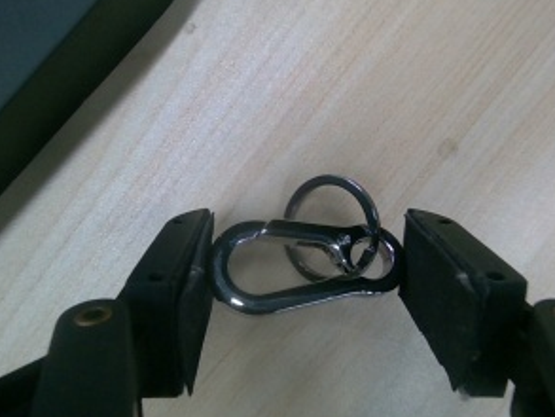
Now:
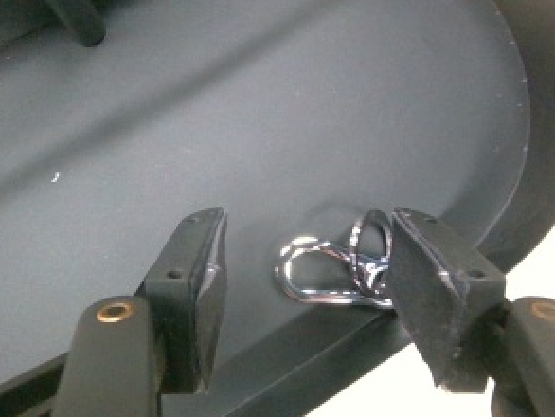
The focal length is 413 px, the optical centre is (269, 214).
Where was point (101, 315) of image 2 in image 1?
on the gripper
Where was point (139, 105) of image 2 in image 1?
out of view
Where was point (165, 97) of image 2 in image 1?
out of view
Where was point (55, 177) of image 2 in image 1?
out of view
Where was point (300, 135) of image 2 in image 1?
out of view
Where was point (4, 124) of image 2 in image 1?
out of view
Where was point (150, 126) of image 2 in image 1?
out of view
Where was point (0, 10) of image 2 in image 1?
out of view
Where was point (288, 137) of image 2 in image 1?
out of view
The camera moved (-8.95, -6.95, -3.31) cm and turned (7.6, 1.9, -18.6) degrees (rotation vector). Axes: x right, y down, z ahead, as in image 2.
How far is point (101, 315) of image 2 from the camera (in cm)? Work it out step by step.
In image 1: it moves with the camera, so can't triangulate
Estimated depth: about 6.6 cm
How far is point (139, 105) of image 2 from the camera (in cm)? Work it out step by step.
In image 1: out of view, so can't triangulate
Estimated depth: about 14.9 cm
